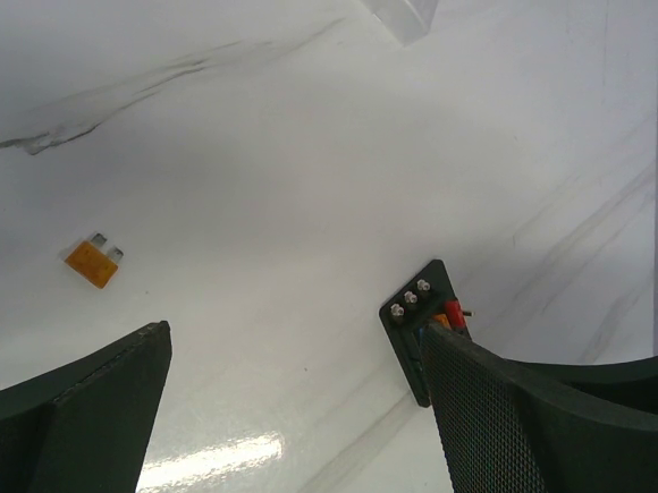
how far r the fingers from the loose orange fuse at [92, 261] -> approximately 95 mm
